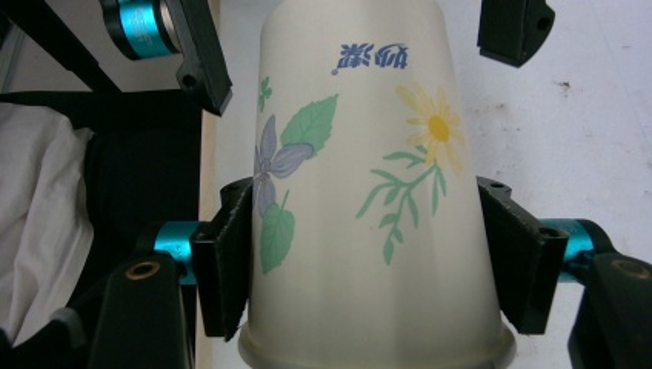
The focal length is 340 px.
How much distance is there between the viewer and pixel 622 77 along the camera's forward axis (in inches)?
9.38

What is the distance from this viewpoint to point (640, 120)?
0.228m

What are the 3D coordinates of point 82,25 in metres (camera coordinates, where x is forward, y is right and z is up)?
(1.091, -0.800, 0.523)

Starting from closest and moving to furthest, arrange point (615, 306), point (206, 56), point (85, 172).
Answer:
1. point (615, 306)
2. point (206, 56)
3. point (85, 172)

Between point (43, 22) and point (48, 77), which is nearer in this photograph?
point (43, 22)

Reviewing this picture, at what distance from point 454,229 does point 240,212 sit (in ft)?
0.141

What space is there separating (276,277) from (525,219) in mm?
51

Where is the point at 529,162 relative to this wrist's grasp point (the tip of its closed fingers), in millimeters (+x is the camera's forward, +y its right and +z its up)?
(113, 129, 21)

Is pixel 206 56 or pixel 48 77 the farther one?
pixel 48 77

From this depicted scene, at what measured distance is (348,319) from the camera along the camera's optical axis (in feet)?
0.179

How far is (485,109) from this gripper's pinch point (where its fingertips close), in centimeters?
17.5

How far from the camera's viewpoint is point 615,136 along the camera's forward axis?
22.6 centimetres

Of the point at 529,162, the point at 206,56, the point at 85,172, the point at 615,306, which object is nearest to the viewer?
the point at 615,306

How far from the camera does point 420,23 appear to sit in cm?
6.8

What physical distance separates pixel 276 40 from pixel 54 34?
534mm

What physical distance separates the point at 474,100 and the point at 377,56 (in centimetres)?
20.8

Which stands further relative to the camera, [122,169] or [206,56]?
[122,169]

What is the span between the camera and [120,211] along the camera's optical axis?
0.380 meters

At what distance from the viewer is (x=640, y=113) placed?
22.9 cm

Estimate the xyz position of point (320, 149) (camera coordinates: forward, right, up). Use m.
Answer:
(0.059, -0.001, 0.006)

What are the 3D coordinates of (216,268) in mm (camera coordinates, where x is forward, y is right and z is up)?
(65, -21, -16)

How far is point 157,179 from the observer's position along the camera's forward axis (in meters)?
0.396

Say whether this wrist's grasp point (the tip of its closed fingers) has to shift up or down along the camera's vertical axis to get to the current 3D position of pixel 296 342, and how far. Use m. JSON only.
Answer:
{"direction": "down", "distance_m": 0.020}

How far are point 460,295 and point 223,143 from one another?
219 millimetres

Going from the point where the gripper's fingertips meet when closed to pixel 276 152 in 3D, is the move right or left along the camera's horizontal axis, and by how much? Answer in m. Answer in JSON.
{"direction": "left", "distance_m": 0.018}

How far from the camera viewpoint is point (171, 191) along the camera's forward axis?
1.286 feet

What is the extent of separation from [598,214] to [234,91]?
0.874 feet
